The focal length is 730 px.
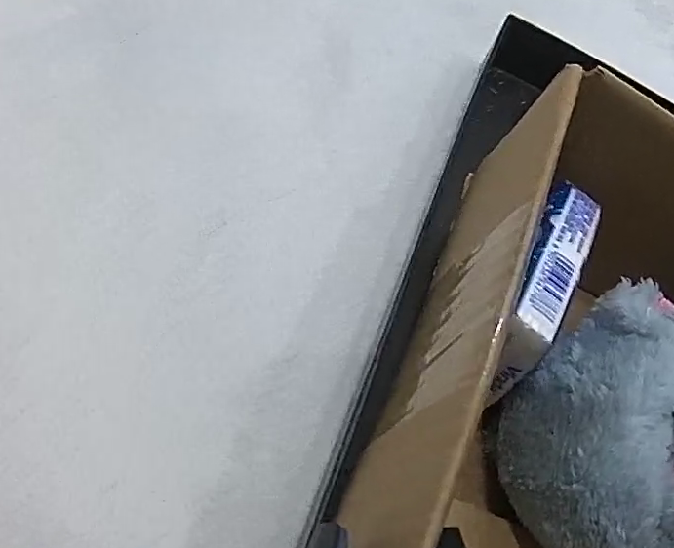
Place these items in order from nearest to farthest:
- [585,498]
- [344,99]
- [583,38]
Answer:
[585,498] < [344,99] < [583,38]

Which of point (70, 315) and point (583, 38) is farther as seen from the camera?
point (583, 38)

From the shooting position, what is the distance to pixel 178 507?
214 millimetres

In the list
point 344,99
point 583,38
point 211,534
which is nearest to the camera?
point 211,534

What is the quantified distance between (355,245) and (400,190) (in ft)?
0.123

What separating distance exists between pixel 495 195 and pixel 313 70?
0.146m

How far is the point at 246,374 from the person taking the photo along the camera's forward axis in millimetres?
243

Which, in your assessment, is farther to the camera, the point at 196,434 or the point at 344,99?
the point at 344,99

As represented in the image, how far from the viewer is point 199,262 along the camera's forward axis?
10.31 inches

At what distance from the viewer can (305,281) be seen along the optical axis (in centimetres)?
26.8

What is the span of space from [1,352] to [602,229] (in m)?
0.221

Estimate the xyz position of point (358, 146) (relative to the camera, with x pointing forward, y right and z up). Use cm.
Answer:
(31.1, 0.9, 5.5)

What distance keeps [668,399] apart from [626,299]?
0.037 metres

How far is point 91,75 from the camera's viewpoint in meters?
0.301

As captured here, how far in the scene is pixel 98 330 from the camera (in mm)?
238

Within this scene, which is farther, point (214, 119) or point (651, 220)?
point (214, 119)

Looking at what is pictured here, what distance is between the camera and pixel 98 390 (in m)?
0.227

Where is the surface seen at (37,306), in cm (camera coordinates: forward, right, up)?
(23.7, -10.4, -0.9)

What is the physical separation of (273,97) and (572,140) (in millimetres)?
135

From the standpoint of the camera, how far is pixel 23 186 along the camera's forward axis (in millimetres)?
262

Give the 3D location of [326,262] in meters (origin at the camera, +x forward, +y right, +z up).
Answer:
(0.274, -0.004, 0.004)

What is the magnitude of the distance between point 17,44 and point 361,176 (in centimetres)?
17.3

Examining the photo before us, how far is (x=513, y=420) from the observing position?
8.65 inches
